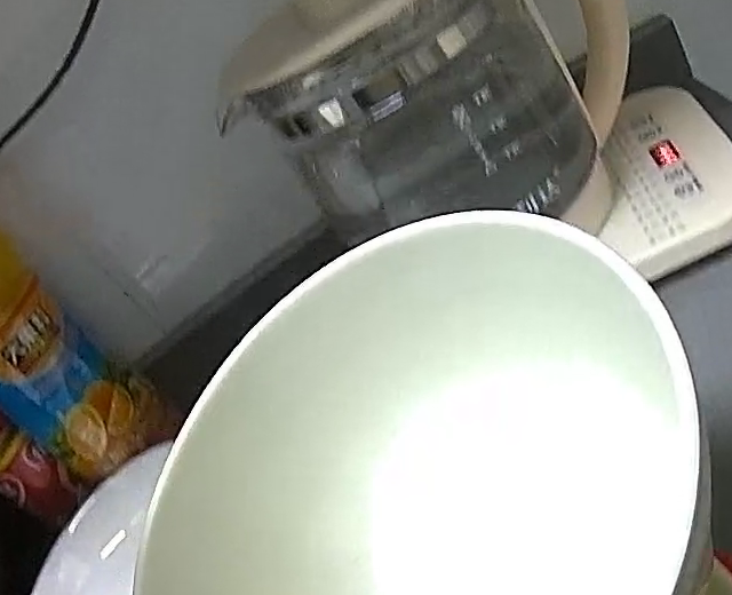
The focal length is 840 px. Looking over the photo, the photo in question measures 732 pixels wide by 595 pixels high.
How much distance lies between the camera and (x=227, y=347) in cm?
61.0

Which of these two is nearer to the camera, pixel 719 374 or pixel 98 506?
pixel 719 374

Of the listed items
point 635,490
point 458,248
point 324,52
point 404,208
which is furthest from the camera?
point 404,208

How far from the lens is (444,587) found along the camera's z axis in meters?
0.200

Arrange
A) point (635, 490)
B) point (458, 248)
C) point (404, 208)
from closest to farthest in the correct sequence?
point (635, 490) < point (458, 248) < point (404, 208)

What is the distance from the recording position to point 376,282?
202 mm

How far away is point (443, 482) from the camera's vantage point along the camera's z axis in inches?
8.13

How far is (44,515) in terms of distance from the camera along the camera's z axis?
58.0cm

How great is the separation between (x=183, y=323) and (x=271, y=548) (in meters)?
0.425

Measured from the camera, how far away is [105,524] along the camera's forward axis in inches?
21.09

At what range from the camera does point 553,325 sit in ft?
0.591

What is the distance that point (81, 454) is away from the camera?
0.542 m

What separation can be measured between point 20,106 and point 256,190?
6.87 inches

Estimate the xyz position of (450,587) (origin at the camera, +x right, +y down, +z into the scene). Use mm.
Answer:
(19, 70, 199)

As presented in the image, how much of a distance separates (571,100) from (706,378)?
15.9 cm

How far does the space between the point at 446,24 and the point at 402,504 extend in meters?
0.235

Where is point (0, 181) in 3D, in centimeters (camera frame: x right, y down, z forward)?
(-24.9, -8.6, 54.0)

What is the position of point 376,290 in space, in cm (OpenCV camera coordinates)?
(0.3, -0.2, 20.4)

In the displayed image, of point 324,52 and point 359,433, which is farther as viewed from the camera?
point 324,52

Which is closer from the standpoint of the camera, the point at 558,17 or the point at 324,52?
the point at 324,52

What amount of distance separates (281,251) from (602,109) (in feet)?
0.791

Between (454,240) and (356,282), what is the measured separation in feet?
0.095

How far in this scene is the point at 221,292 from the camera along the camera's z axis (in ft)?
2.009
